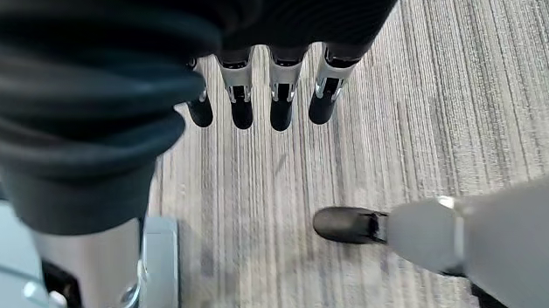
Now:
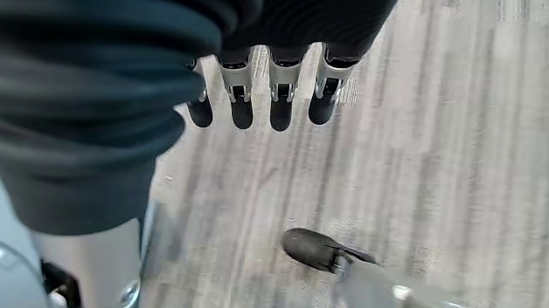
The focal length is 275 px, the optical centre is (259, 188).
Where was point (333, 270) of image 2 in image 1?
[375, 237]
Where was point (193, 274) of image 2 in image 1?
[232, 283]
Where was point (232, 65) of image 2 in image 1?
on the gripper
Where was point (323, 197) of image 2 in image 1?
[343, 169]
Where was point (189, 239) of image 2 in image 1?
[219, 249]
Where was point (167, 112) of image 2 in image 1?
on the gripper
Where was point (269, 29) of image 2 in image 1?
on the gripper
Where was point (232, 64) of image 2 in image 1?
on the gripper
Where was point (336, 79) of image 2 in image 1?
on the gripper
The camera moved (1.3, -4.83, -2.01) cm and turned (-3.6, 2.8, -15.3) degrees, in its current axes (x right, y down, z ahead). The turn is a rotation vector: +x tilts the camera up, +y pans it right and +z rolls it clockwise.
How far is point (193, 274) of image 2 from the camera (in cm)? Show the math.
In image 1: (232, 283)
Lens distortion: small
Without the rotation = (232, 283) rotated by (3.6, -2.8, 15.3) degrees = (197, 253)
Disparity in y = 253 - 274 = -21 px
Pixels from centre = 253 - 188 = 65 px
Depth = (focal length × move down - pixels from centre × move ahead) / disparity = (275 × (-4.83) - 65 × (-2.01)) / (-21) = (-1328.25 - (-130.65)) / (-21) = -1197.6 / (-21) = 57.0 cm
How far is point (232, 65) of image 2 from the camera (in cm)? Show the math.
In image 1: it moves with the camera, so can't triangulate
Depth ≈ 13.7 cm
